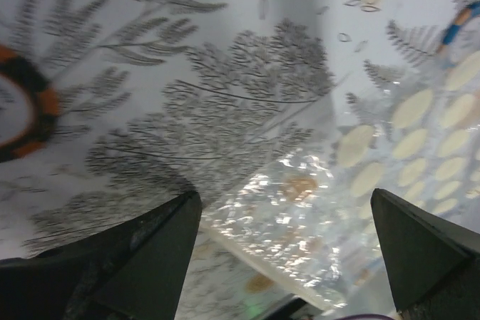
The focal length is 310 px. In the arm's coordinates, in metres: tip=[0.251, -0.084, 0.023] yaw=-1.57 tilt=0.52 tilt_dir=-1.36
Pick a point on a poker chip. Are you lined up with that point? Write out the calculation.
Poker chip: at (20, 102)
Where the gripper would land: (265, 169)
Gap right in the image ≈ -0.075 m
Gap up in the image ≈ 0.068 m
Image right, in the arm's axes = (cos(yaw), sin(yaw)) = (cos(-1.57), sin(-1.57)) = (0.001, -1.000)
Image up, in the arm's axes = (-sin(yaw), cos(yaw)) = (1.000, 0.001)
Move = gap right × image right + gap up × image up = -0.075 × (0.001, -1.000) + 0.068 × (1.000, 0.001) = (0.068, 0.075) m
Target = tip + move = (0.251, -0.084) + (0.068, 0.075) = (0.319, -0.009) m
Length of the move = √(0.068² + 0.075²) = 0.101 m
Lined up (within 0.02 m)? 0.101 ≥ 0.02, so no
